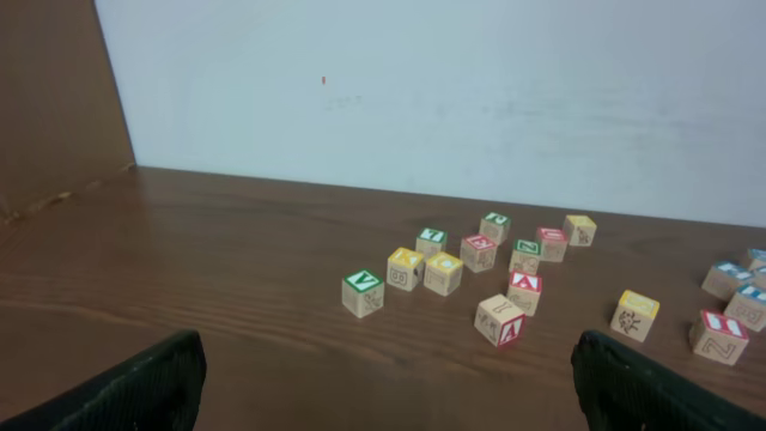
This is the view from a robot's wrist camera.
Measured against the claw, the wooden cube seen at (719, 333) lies right.
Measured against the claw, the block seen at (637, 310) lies right.
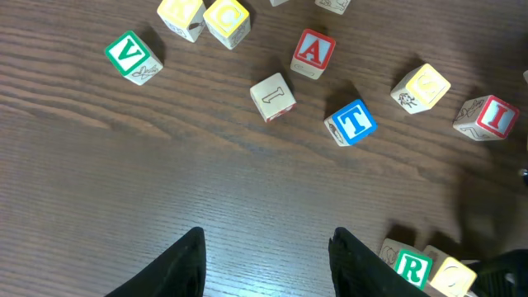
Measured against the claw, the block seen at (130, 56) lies left.
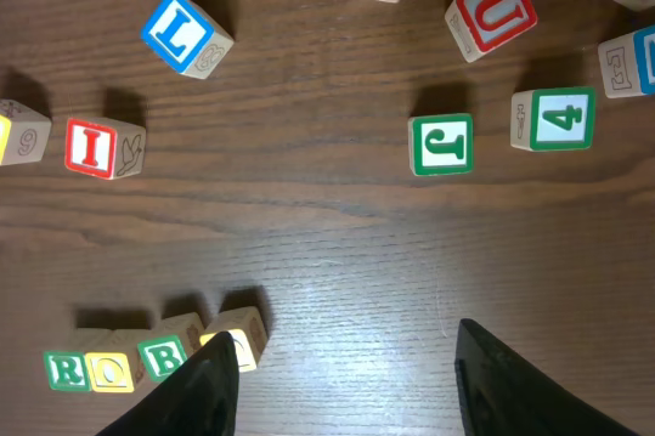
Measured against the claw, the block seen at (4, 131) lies left.
